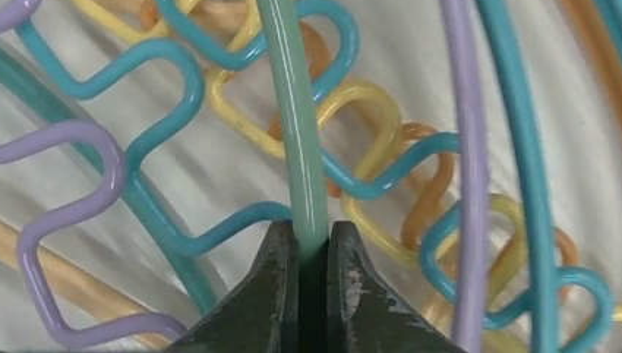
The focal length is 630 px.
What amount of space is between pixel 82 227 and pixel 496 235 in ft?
0.414

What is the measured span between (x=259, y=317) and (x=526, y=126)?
11.4cm

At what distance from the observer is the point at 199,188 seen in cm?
19.7

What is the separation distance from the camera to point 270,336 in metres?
0.082

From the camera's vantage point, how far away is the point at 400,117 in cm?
18.6

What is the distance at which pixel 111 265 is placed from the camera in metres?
0.196

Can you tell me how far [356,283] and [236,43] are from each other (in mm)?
95

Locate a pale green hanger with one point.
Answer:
(274, 22)

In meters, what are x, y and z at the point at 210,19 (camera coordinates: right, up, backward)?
(-0.028, 0.044, -0.177)

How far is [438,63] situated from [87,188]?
0.117 meters

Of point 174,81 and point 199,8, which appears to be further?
point 174,81

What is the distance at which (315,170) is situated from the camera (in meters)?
0.124

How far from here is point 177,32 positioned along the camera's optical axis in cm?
17.4

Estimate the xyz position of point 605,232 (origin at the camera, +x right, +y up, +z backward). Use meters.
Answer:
(0.096, -0.018, -0.204)

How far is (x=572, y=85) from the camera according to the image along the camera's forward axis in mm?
203

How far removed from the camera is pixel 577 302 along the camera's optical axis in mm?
189

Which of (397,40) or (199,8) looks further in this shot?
(397,40)
